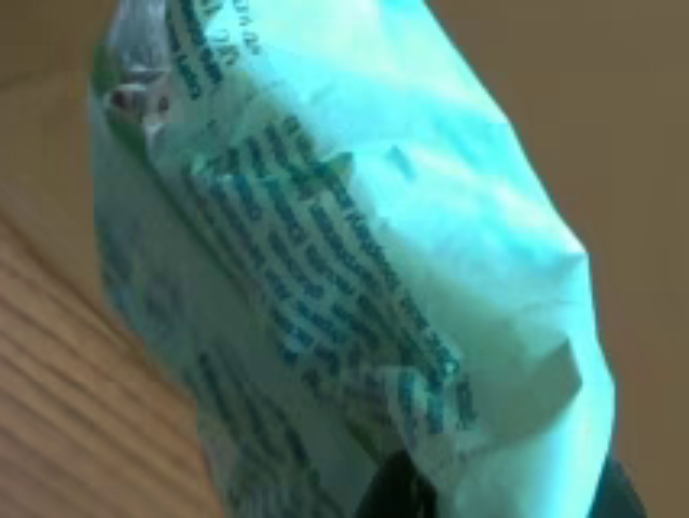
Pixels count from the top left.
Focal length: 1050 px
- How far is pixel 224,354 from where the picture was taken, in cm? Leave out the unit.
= 10.5
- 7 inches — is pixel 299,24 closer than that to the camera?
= yep
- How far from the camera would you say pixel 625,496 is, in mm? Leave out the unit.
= 83
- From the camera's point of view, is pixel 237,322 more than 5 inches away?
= nope
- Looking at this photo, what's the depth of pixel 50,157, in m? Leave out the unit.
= 0.357
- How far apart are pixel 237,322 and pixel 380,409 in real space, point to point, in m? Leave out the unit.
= 0.018
